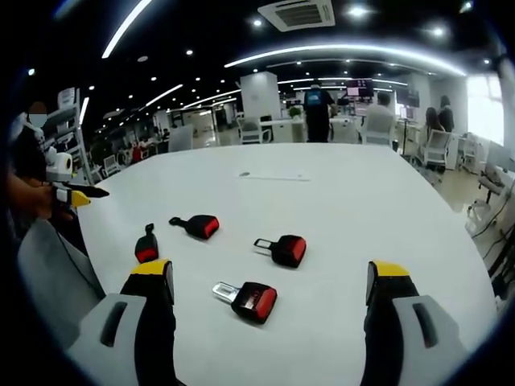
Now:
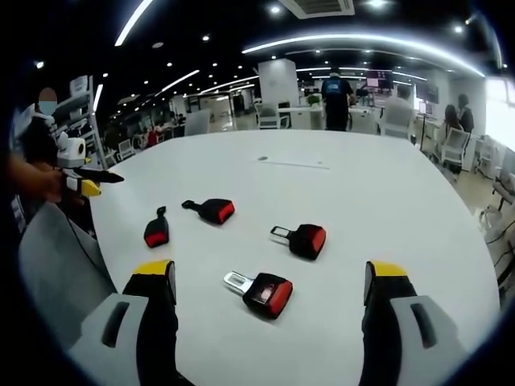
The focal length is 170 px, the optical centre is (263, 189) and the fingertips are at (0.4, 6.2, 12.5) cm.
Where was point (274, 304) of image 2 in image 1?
[261, 309]
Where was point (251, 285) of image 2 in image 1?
[238, 293]
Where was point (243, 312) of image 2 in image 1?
[232, 319]
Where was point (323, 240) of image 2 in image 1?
[303, 249]
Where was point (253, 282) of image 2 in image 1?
[239, 291]
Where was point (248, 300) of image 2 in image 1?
[236, 307]
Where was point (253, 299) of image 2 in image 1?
[240, 306]
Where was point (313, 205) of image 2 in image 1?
[294, 217]
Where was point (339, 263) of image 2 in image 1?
[320, 269]
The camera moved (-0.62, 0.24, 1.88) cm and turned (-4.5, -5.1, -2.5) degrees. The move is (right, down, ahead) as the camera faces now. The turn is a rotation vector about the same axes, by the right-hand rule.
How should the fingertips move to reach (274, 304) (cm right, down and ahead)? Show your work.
Same point in image 1: (261, 309)
Lens distortion: too large to triangulate
Estimated depth ~ 15.5 cm
Right of the camera ~ 1.3 cm
Down from the camera ~ 12.6 cm
Offset = (right, down, depth) - fingertips = (1.3, 12.6, 15.5) - (0.4, 6.2, 12.5) = (0.9, 6.4, 3.0) cm
Between the fingers? no
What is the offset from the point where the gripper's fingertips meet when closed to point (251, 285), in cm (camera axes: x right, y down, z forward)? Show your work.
Same point in image 1: (238, 293)
Lens distortion: too large to triangulate
Estimated depth ~ 18.5 cm
Right of the camera ~ -1.4 cm
Down from the camera ~ 11.8 cm
Offset = (right, down, depth) - fingertips = (-1.4, 11.8, 18.5) - (0.4, 6.2, 12.5) = (-1.8, 5.6, 6.0) cm
Between the fingers? no
